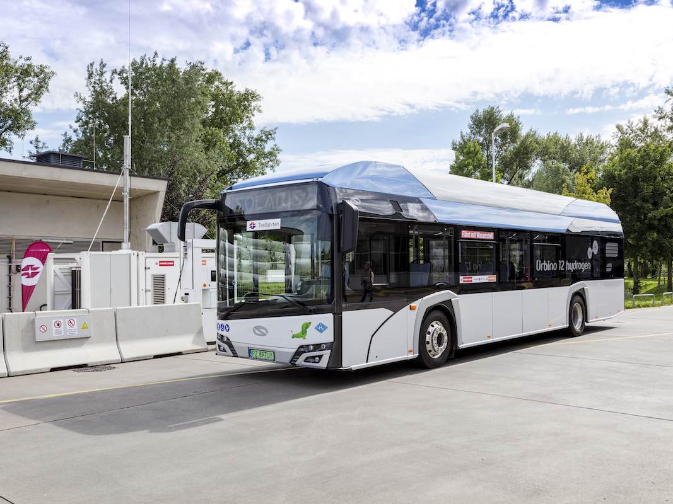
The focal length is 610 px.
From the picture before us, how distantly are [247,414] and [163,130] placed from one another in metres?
36.8

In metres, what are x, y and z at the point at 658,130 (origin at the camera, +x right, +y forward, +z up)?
(29.07, 56.13, 11.01)

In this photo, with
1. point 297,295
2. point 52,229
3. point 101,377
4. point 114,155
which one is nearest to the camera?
point 297,295

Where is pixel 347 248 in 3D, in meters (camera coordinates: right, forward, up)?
(0.15, 8.11, 0.05)

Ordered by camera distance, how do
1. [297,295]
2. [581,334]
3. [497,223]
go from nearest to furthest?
1. [297,295]
2. [497,223]
3. [581,334]

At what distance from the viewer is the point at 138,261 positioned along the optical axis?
1537 cm

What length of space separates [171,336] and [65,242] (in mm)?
10859

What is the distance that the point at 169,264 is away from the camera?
15.9 metres

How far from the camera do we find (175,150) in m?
40.6

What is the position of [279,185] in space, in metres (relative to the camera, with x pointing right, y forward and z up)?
(-0.83, 8.96, 0.97)

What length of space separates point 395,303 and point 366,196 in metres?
1.70

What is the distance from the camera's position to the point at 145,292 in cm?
1552

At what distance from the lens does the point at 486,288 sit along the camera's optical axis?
11.6 m

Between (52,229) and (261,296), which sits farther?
(52,229)

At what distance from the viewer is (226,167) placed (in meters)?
50.3

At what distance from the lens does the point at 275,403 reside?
8.03 meters

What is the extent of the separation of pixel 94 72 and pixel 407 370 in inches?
1609

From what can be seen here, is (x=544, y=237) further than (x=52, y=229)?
No

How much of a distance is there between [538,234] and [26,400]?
10244 millimetres

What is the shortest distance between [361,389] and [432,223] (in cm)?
314

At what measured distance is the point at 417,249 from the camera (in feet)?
32.8

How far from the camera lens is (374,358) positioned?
9.12m

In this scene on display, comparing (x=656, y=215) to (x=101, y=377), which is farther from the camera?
(x=656, y=215)
